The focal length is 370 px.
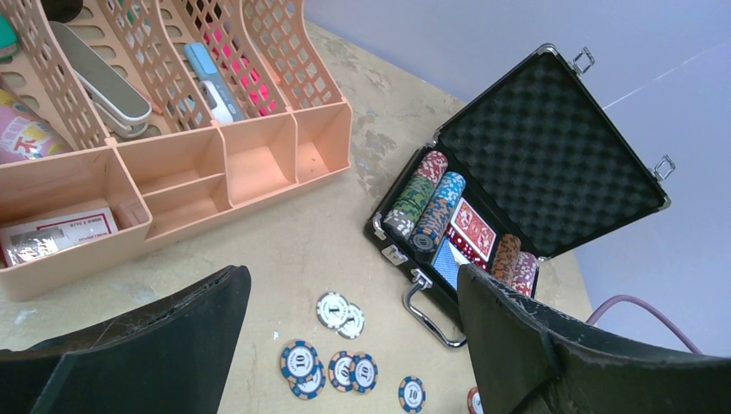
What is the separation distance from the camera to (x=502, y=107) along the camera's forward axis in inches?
21.06

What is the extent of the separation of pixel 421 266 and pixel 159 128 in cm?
33.2

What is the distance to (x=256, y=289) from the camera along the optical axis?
37.2cm

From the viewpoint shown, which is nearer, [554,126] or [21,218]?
[21,218]

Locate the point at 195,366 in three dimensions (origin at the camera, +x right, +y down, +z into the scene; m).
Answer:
(-0.049, 0.044, 0.102)

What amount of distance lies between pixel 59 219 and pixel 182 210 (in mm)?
90

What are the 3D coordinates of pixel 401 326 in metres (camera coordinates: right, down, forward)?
(0.038, 0.144, 0.460)

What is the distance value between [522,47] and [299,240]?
21.89 inches

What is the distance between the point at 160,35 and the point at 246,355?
29.5 cm

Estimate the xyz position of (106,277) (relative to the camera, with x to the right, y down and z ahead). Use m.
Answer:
(-0.217, 0.055, 0.301)

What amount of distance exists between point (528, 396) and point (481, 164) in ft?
1.783

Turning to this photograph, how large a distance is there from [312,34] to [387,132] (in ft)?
0.626

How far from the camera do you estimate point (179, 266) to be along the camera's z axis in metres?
0.338

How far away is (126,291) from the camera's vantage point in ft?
1.003

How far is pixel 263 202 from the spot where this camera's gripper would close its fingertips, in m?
0.252

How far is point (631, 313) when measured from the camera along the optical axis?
732 mm

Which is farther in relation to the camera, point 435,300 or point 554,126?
point 554,126

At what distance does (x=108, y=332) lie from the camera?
0.079m

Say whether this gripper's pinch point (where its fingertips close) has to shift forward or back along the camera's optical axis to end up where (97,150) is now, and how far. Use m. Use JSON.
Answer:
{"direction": "forward", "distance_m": 0.105}

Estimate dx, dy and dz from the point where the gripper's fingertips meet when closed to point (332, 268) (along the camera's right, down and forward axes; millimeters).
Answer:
(-37, 43, 285)

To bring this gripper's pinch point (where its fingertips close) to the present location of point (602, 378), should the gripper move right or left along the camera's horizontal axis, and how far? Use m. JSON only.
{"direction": "right", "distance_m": 0.043}

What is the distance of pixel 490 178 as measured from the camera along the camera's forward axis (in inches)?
23.64

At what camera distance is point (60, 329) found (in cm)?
27.3

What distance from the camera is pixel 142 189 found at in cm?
32.9

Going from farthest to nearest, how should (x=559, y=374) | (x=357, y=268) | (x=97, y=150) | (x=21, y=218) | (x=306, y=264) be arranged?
(x=357, y=268), (x=306, y=264), (x=21, y=218), (x=97, y=150), (x=559, y=374)

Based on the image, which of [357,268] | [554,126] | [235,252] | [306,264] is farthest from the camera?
[554,126]

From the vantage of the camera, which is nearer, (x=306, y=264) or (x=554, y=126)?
(x=306, y=264)
